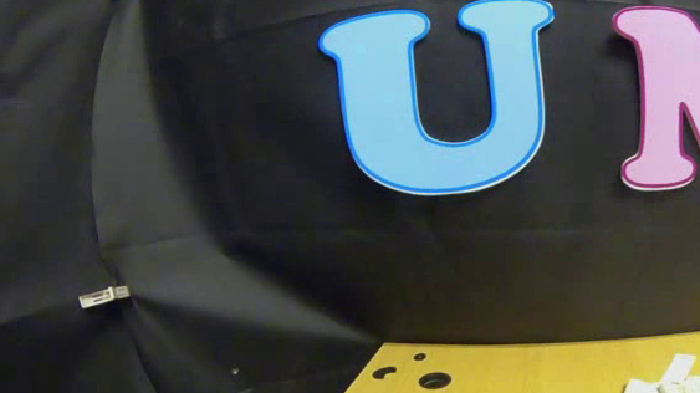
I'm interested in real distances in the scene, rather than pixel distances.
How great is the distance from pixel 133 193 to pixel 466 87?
1.998ft

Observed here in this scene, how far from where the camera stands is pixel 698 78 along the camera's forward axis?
14.80 inches

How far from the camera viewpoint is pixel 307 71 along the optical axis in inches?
23.61

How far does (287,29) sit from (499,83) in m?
0.351

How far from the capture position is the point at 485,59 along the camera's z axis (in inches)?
19.70

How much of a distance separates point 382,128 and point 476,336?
41.8 centimetres

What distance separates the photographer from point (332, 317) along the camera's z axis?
0.701 metres

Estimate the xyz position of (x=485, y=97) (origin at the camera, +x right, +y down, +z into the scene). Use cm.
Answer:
(17.8, -15.9, 51.3)

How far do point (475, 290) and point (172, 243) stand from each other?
55.3 centimetres

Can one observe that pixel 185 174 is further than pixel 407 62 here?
Yes

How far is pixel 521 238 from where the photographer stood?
21.41 inches

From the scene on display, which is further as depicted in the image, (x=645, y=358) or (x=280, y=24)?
(x=280, y=24)

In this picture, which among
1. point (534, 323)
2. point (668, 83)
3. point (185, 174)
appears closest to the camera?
point (668, 83)

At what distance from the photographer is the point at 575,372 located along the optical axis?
46.9 centimetres

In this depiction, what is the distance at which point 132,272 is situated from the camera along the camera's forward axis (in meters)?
0.645

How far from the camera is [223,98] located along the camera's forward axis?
0.665 m

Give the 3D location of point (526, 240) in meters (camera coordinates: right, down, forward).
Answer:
(0.259, 0.072, 0.542)

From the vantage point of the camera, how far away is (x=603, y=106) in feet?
1.487

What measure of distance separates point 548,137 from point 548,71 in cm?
10.7

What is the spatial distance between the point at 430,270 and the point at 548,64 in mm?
398

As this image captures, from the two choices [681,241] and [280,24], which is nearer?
[681,241]

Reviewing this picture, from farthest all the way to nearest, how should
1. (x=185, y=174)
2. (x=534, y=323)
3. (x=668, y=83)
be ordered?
1. (x=185, y=174)
2. (x=534, y=323)
3. (x=668, y=83)

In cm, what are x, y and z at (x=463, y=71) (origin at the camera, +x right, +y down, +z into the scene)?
(14.5, -20.1, 51.6)
